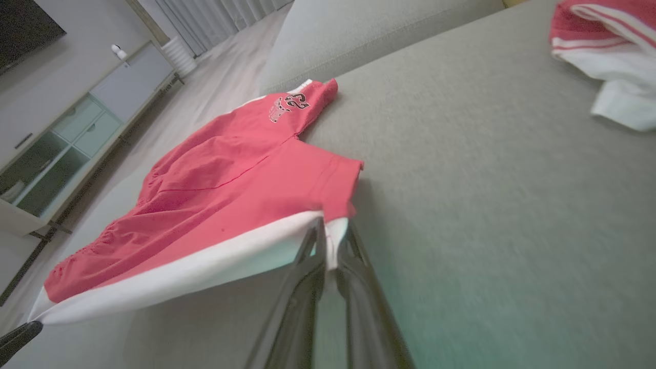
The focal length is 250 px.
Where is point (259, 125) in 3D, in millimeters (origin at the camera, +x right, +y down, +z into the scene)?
(-89, -103, 324)

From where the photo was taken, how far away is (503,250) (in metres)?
0.142

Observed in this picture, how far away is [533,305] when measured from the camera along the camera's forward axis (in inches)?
4.93

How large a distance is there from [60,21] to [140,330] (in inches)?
126.45

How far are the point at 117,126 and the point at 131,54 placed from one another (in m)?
0.792

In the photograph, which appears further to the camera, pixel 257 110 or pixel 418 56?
pixel 257 110

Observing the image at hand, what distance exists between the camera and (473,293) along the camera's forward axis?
0.138 m

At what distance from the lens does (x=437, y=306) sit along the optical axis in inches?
5.62

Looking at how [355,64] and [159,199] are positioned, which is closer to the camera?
[159,199]

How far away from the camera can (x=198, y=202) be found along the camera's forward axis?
275 millimetres

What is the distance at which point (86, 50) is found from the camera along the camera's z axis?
2145mm

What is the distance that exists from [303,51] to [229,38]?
348.4 centimetres

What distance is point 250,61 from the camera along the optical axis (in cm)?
211.0

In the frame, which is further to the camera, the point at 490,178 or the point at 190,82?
the point at 190,82

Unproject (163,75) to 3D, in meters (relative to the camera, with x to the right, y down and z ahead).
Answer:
(-1.695, -1.334, 2.547)

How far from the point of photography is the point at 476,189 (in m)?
0.167

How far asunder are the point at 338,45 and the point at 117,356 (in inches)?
23.82

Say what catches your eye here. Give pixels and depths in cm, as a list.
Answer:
- low cabinet (62,148): 162.2 cm
